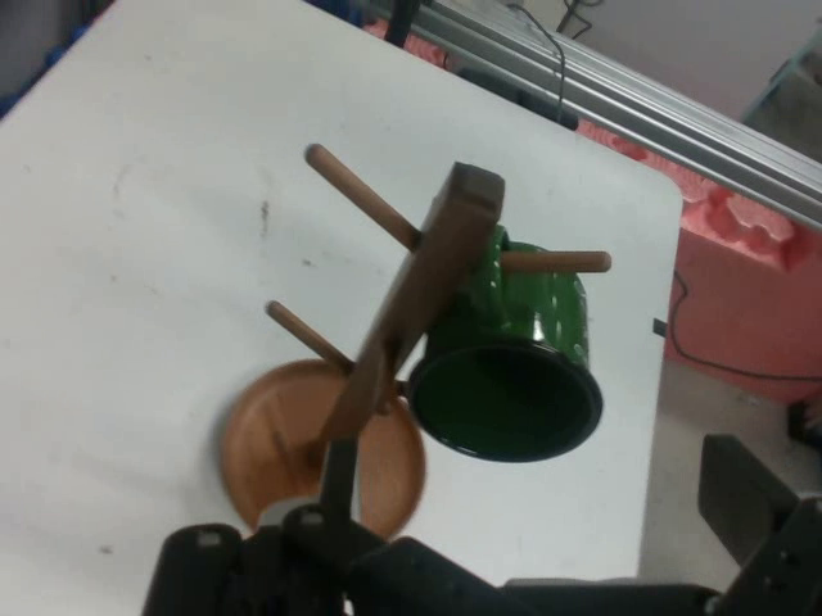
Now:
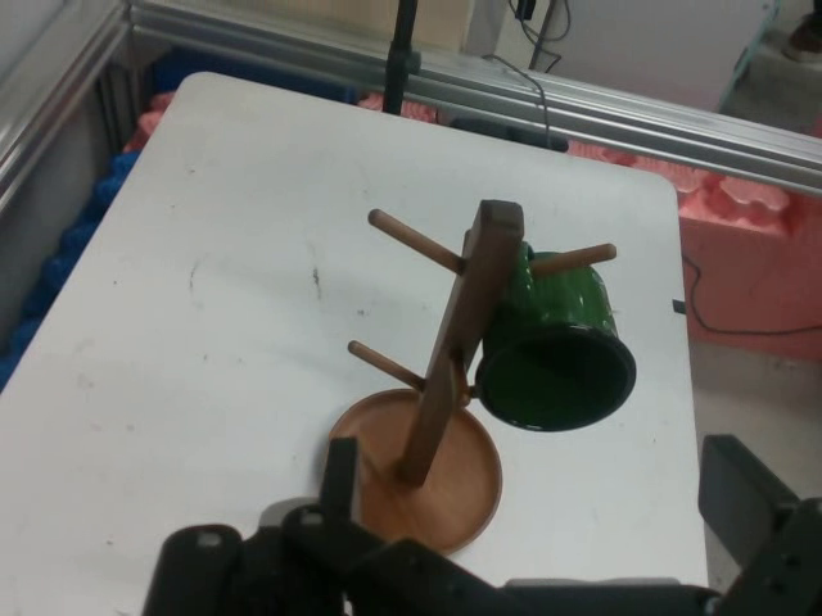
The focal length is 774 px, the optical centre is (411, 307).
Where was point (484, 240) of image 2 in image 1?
[449, 214]
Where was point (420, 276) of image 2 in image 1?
[383, 235]
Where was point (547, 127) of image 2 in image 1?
[560, 99]
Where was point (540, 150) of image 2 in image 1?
[547, 122]
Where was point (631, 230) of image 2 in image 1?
[626, 231]
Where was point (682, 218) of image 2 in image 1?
[681, 229]
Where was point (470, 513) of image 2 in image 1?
[379, 518]
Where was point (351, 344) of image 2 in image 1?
[272, 305]
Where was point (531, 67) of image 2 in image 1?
[558, 29]
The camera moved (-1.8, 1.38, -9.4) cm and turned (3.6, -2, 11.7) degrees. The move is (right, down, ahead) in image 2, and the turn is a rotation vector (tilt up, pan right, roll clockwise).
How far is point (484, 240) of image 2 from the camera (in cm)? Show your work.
In image 1: (449, 214)
Lens distortion: small
Without the rotation = (449, 214) rotated by (-3.6, 2, -11.7) degrees = (461, 254)
Parallax in x = 461 - 484 = -23 px
Pixels from centre = 461 - 411 = 50 px
Depth = (focal length * move right - pixels from centre * move ahead) / parallax = (774 * (-1.8) - 50 * (-9.4)) / (-23) = (-1393.2 - (-470)) / (-23) = -923.2 / (-23) = 40.1 cm
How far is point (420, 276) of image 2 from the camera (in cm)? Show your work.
In image 1: (383, 235)
Lens distortion: small
Without the rotation = (383, 235) rotated by (-3.6, 2, -11.7) degrees = (401, 288)
Parallax in x = 401 - 420 = -19 px
Pixels from centre = 401 - 411 = -10 px
Depth = (focal length * move right - pixels from centre * move ahead) / parallax = (774 * (-1.8) - (-10) * (-9.4)) / (-19) = (-1393.2 - 94) / (-19) = -1487.2 / (-19) = 78.3 cm
